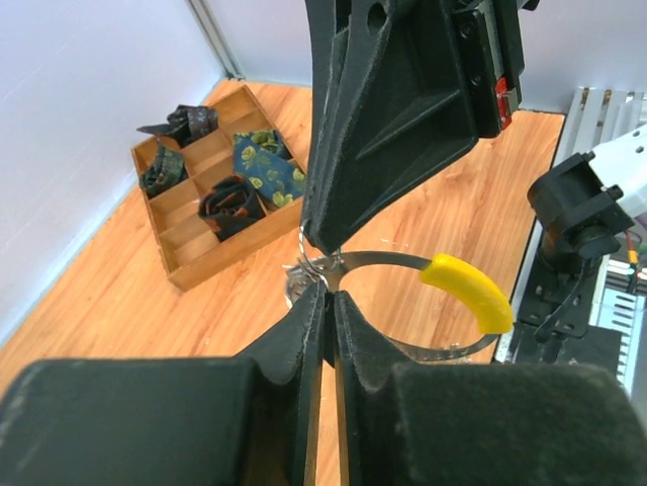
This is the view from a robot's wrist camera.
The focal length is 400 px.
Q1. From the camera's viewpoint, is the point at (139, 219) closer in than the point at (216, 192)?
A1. Nope

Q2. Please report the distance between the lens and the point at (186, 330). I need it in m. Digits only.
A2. 0.573

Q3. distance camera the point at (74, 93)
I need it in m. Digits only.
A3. 0.667

